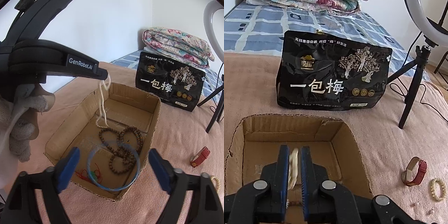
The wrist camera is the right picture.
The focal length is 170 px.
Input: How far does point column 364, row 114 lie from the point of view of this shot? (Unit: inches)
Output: Approximately 16.2 in.
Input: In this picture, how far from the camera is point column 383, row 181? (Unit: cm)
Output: Approximately 30.6 cm.
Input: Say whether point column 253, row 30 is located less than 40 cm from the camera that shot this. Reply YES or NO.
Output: NO.
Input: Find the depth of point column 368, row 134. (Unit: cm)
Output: Approximately 37.3 cm.
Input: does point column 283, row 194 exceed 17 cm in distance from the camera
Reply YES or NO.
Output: NO.
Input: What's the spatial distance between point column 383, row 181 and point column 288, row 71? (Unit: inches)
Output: Approximately 10.6 in.
